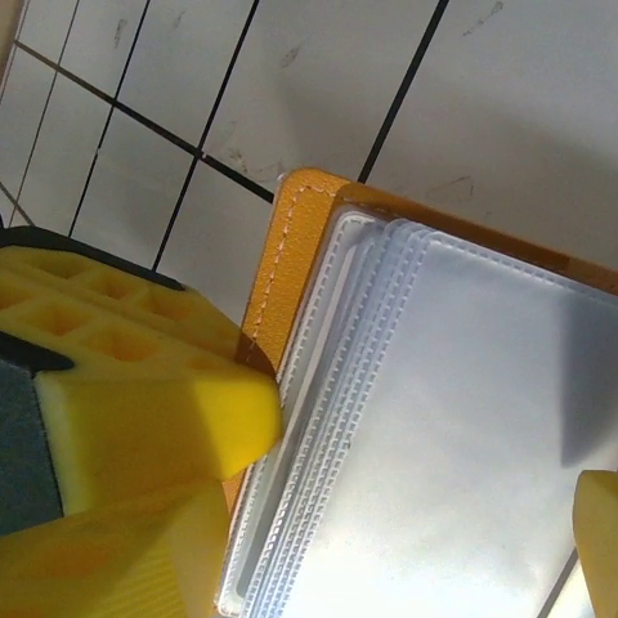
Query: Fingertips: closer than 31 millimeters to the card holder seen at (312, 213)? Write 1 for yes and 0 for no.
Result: 0
